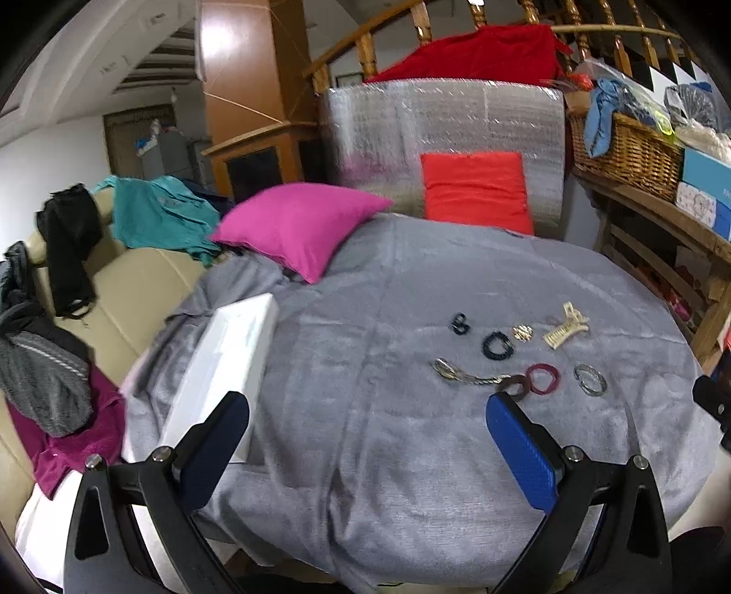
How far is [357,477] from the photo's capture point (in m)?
0.282

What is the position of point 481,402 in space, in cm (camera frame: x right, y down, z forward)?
(15.4, 11.7, 33.6)

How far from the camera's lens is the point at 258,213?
26.42 inches

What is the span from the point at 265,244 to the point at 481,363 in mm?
552

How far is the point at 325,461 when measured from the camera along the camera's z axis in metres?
0.302

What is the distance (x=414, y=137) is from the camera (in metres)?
0.949

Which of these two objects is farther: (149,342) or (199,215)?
(199,215)

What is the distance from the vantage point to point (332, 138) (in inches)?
40.01

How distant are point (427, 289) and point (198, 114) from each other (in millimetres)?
5806

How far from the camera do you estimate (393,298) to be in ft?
1.918

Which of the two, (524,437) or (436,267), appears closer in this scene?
(524,437)

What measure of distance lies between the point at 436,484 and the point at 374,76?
128.5 centimetres

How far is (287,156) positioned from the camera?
913 mm

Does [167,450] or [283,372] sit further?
[283,372]

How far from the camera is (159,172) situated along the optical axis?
9.802ft

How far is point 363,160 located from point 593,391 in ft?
3.702

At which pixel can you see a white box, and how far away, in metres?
(224, 366), 0.456 metres

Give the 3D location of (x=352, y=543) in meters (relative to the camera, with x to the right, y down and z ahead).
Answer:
(-0.014, 0.252, 0.233)
